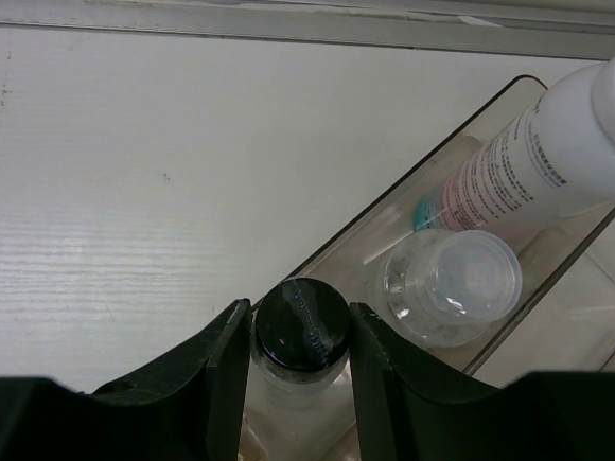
Pushed sideways the short way to the frame's border, which border does the white bottle at (564,159) hit, right or left?

right

Would the centre of the photo get closer to the white bottle at (564,159) if the white bottle at (564,159) were nudged slightly rightward?

no

